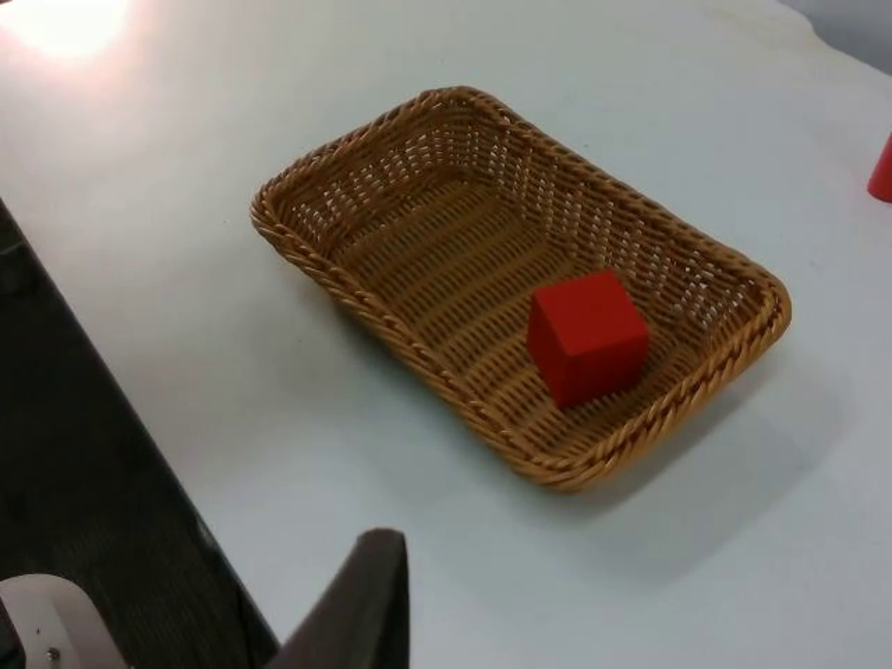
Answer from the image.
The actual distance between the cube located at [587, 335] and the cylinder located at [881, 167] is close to 0.314 m.
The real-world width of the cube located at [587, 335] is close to 0.069 m.
